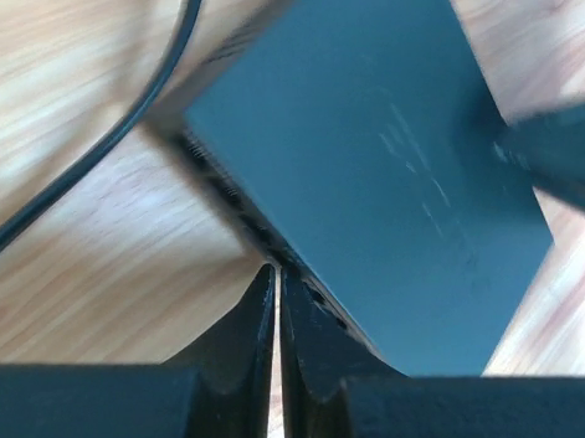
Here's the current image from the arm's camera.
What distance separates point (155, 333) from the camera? roughly 5.4 inches
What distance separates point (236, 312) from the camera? roughly 4.1 inches
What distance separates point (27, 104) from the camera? roughly 4.3 inches
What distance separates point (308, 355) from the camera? roughly 3.2 inches
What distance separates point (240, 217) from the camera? roughly 5.4 inches
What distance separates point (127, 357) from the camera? roughly 5.2 inches
